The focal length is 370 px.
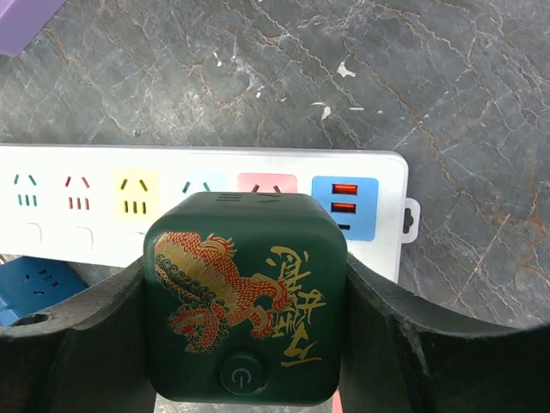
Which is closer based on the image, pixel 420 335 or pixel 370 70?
pixel 420 335

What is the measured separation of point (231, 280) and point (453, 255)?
17.0cm

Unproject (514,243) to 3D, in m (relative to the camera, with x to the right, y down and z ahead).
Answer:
(0.134, 0.021, 0.216)

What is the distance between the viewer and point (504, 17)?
19.5 cm

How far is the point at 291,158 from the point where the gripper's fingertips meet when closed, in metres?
0.070

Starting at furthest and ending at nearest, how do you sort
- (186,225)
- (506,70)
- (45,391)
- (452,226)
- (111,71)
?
1. (111,71)
2. (452,226)
3. (506,70)
4. (186,225)
5. (45,391)

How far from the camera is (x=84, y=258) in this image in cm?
24.2

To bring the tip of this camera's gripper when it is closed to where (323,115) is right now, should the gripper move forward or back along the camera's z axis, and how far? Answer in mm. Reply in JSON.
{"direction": "forward", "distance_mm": 73}

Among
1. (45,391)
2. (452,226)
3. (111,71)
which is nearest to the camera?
(45,391)

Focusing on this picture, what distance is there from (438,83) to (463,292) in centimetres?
12.2

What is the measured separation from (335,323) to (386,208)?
4.17 inches

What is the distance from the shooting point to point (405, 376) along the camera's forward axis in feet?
0.231

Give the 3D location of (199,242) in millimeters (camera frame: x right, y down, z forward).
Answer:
(-20, 9, 98)

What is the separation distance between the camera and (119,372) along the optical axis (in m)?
0.086

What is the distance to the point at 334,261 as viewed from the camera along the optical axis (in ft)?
0.331

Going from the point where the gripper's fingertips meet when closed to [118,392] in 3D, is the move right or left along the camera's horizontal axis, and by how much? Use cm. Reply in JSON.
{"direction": "left", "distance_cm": 2.6}

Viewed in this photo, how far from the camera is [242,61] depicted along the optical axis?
22.4 centimetres

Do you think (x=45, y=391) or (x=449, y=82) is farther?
(x=449, y=82)

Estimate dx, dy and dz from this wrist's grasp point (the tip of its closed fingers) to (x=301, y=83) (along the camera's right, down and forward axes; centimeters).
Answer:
(2.6, -9.0, 7.1)

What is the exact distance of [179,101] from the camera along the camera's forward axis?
0.237 m

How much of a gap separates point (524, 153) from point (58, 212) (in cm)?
28.2

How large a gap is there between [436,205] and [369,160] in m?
0.057

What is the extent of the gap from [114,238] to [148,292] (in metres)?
0.148

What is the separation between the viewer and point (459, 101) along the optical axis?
0.678 ft

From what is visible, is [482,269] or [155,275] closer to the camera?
[155,275]

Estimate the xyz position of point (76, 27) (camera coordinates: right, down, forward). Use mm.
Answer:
(-133, -121, 241)

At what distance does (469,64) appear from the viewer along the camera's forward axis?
202 mm
